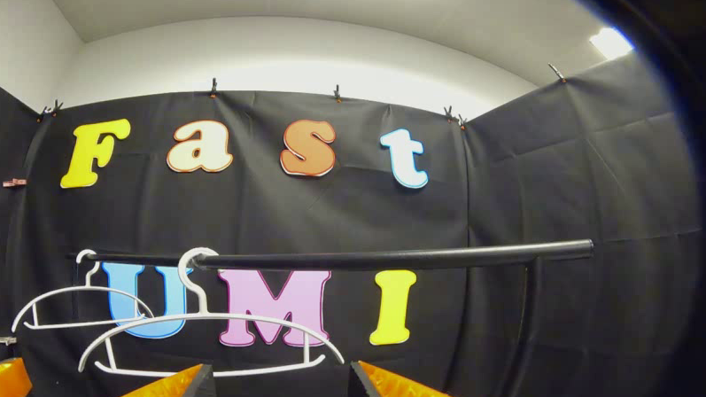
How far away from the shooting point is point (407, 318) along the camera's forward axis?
914 mm

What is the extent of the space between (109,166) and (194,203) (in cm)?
37.4

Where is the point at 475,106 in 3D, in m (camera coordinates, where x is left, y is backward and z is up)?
(-0.838, -1.671, 0.696)

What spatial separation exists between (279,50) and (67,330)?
5.709 feet

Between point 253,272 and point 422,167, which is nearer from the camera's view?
point 253,272

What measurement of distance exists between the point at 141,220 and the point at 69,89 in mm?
1044

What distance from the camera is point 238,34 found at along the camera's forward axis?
1.275m

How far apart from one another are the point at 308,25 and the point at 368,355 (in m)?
1.989

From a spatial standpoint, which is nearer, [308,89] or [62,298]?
[62,298]

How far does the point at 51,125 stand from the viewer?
2.024 feet

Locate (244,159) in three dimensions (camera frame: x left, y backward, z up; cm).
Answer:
(35.6, -88.8, 15.5)

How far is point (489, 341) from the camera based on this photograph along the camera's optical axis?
91.1 cm

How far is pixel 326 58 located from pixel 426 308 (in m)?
1.438

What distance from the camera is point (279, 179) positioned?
0.918 meters

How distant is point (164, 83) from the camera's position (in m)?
1.001

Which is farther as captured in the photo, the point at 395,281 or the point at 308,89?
the point at 308,89

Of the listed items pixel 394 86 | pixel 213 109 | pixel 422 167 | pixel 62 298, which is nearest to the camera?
pixel 62 298

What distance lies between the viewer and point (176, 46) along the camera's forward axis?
1100 millimetres

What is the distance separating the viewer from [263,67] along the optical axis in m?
1.224

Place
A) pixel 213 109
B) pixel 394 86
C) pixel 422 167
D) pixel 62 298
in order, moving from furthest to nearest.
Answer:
pixel 394 86, pixel 422 167, pixel 213 109, pixel 62 298

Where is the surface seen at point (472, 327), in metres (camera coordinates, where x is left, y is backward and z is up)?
(-0.525, -0.975, -0.552)

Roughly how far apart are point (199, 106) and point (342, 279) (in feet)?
2.872

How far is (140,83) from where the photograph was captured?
954 mm
